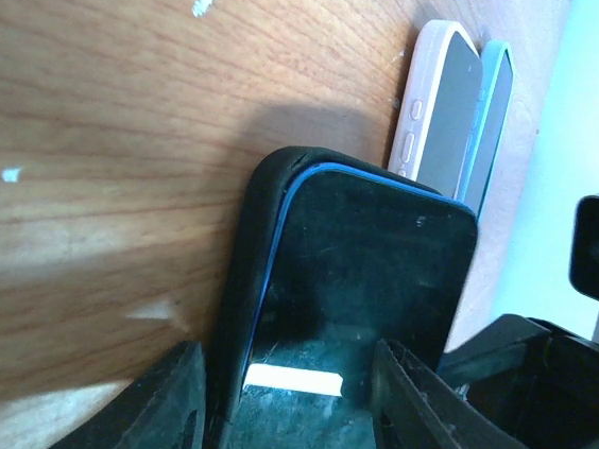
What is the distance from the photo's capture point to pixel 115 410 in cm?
6.1

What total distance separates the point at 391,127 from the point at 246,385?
0.368 ft

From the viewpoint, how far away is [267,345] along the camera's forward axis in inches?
3.73

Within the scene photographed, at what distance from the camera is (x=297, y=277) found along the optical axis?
0.095 meters

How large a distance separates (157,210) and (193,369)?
34mm

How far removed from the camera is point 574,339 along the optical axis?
168 millimetres

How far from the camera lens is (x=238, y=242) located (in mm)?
95

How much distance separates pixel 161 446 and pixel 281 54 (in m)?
0.084

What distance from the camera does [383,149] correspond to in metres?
0.163

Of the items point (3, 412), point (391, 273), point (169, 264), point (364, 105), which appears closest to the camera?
point (3, 412)

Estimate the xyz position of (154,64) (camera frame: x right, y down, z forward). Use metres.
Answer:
(-0.025, -0.027, 0.069)

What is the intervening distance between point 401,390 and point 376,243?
41 millimetres

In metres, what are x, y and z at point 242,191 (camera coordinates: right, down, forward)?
(-0.013, -0.008, 0.098)

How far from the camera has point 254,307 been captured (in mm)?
90

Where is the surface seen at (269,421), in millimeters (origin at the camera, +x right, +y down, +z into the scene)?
(-7, 48, 102)

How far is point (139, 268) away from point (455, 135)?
0.528 feet

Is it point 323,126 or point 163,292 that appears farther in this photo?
point 323,126

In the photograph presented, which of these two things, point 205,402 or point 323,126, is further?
point 323,126

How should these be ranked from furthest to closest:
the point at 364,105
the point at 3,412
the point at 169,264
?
the point at 364,105
the point at 169,264
the point at 3,412

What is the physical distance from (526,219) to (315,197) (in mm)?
707

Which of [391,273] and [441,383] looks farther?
[391,273]

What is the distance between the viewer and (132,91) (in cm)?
6.7

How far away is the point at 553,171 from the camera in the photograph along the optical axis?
2.214 feet
